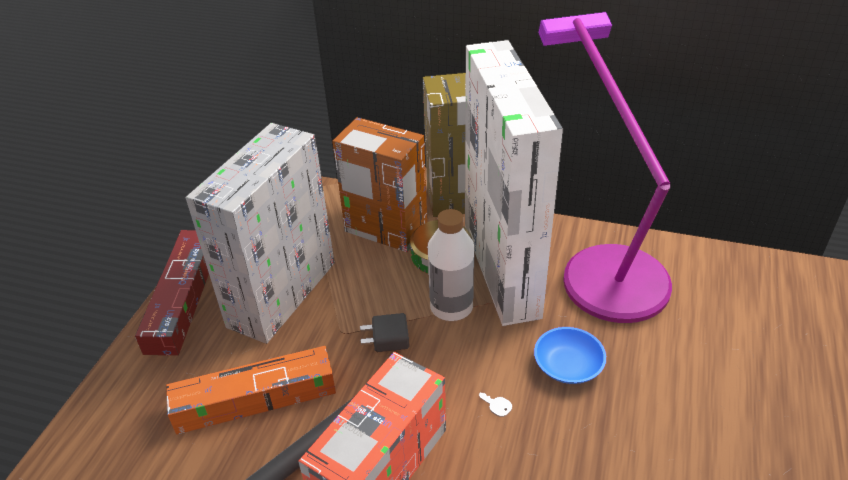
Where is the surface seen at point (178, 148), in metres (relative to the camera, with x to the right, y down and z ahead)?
(-0.786, -0.293, 2.426)

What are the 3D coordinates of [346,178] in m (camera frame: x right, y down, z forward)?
(-0.105, -0.084, 1.030)

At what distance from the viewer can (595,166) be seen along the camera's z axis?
1444 mm

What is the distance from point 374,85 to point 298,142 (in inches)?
23.67

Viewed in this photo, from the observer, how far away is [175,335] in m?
0.930

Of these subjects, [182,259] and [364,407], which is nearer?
[364,407]

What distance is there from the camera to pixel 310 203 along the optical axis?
949 millimetres

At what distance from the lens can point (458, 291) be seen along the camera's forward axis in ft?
3.064

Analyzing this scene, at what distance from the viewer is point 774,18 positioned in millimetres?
1172

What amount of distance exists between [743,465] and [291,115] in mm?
2024

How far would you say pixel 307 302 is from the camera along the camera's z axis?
1.003 meters

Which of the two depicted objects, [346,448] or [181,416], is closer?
[346,448]

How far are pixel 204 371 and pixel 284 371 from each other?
0.120m

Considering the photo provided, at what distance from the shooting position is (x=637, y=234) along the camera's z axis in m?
0.896

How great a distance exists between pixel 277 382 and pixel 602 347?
1.256 ft

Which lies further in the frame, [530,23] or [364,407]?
[530,23]

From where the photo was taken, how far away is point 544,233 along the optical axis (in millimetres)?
866
